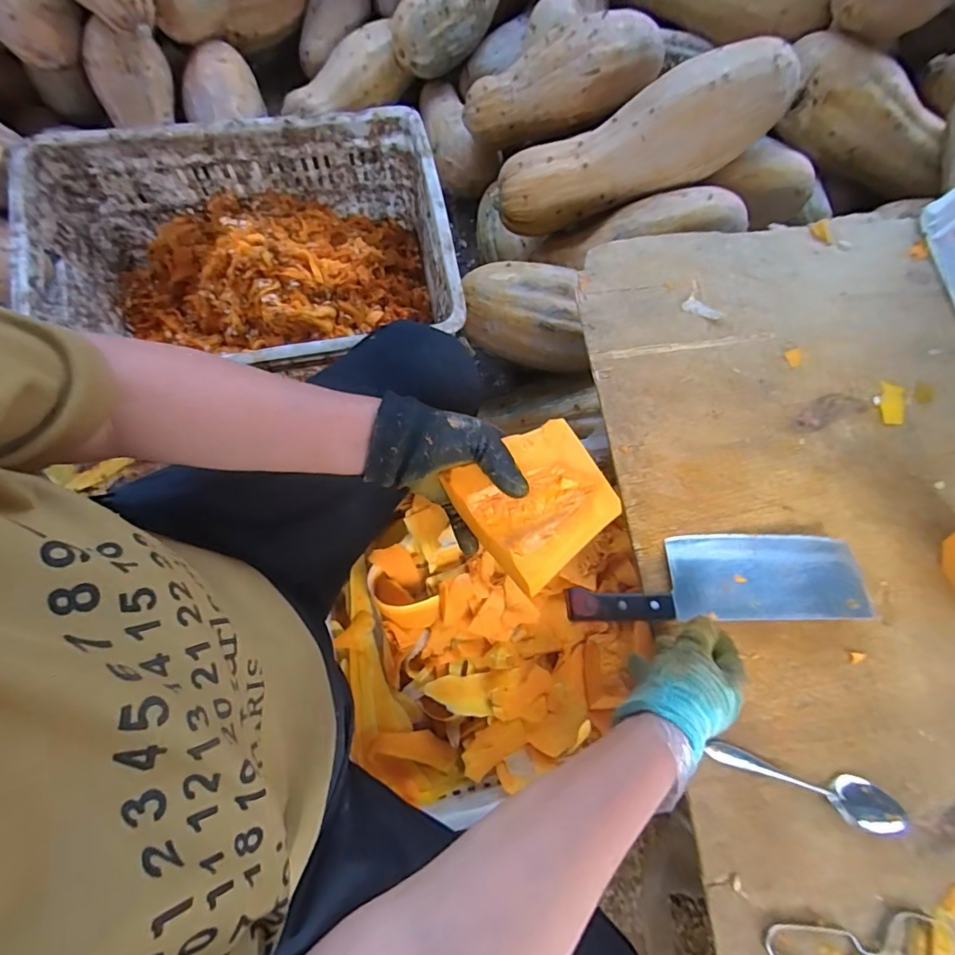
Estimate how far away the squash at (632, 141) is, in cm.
69.4
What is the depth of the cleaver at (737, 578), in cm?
48.1
